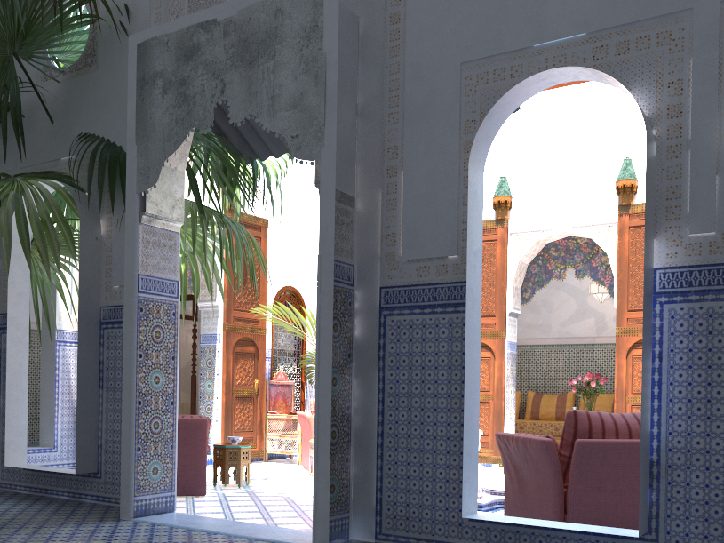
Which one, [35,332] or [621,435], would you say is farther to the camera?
[35,332]

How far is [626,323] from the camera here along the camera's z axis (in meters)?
7.28

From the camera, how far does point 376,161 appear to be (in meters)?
3.53

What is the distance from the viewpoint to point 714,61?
283 centimetres

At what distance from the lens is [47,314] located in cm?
597

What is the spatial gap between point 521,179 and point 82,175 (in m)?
4.80

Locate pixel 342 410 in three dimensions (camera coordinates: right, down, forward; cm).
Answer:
(-8, 60, 333)

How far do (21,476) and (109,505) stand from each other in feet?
2.69

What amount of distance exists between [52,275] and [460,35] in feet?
12.4

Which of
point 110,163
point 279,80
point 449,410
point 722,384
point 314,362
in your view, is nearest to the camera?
point 722,384

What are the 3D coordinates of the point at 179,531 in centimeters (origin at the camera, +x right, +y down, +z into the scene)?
(-83, 117, 337)

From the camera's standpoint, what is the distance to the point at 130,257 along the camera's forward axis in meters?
3.86

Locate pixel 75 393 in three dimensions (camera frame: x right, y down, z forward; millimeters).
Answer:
(-2308, 967, 6117)

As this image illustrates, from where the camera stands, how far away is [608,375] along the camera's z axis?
961 centimetres

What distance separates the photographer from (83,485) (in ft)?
14.0

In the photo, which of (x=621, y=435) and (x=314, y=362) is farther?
(x=314, y=362)

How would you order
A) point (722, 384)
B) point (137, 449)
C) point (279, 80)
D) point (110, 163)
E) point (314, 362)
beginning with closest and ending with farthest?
1. point (722, 384)
2. point (279, 80)
3. point (137, 449)
4. point (110, 163)
5. point (314, 362)

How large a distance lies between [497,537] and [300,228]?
248 inches

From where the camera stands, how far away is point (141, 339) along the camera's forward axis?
3801mm

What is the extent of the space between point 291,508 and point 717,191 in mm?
3075

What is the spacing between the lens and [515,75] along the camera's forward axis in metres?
3.22

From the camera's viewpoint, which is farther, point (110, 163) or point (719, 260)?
point (110, 163)

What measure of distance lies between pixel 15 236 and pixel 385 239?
8.22 ft
